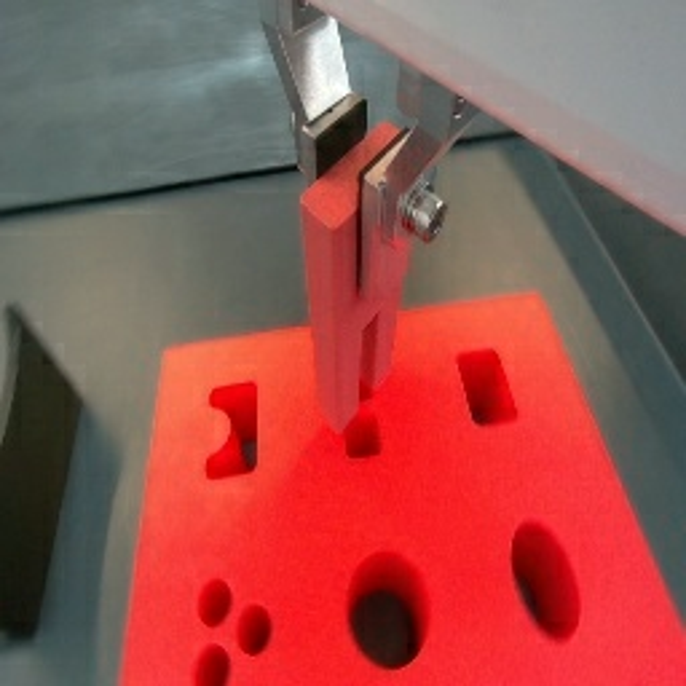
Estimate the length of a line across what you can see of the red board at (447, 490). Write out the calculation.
Actual size ≈ 22.8 cm
Edges: (148, 490), (620, 490)
Size in the image = 620 - 148 = 472 px
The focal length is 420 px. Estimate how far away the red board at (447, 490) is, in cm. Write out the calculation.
Depth = focal length × actual size / size in the image = 420 × 22.8 / 472 = 20.3 cm
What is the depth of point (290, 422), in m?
0.22
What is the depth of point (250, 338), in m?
0.25
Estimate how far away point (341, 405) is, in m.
0.18
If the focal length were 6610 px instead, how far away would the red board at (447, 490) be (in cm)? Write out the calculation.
Depth = focal length × actual size / size in the image = 6610 × 22.8 / 472 = 319.3 cm
